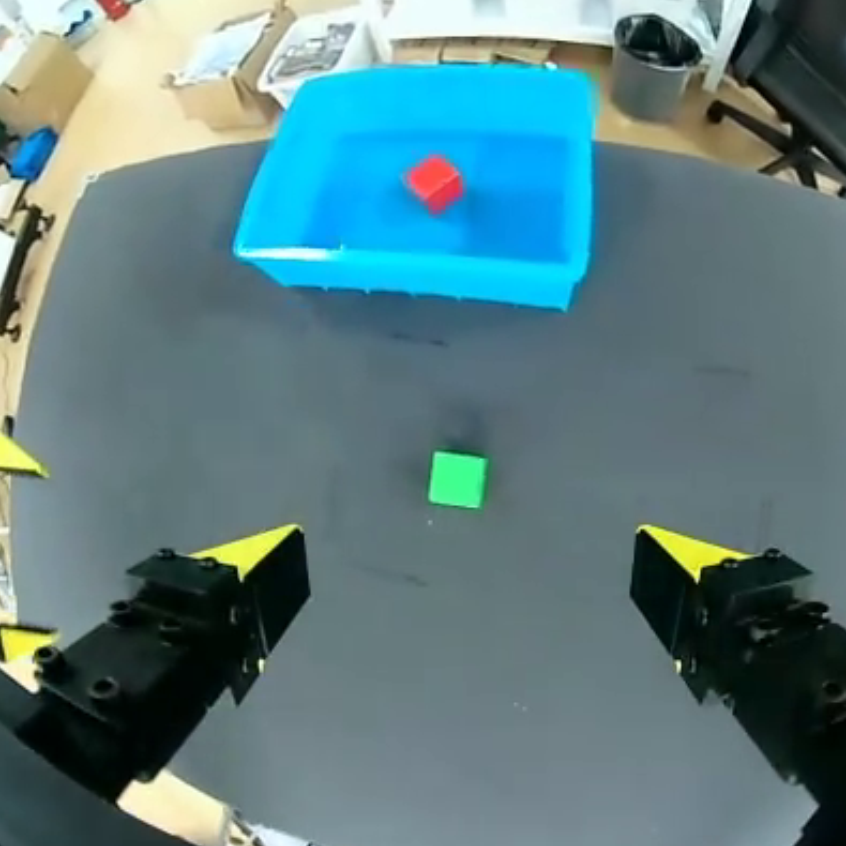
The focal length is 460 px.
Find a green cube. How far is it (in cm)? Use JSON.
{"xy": [459, 474], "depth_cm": 25.5}
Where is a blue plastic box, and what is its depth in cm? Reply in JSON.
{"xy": [335, 219], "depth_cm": 32.7}
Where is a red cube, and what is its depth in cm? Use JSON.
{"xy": [435, 180], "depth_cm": 29.1}
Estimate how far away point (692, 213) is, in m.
0.31
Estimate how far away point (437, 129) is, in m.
0.33
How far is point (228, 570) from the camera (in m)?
0.07
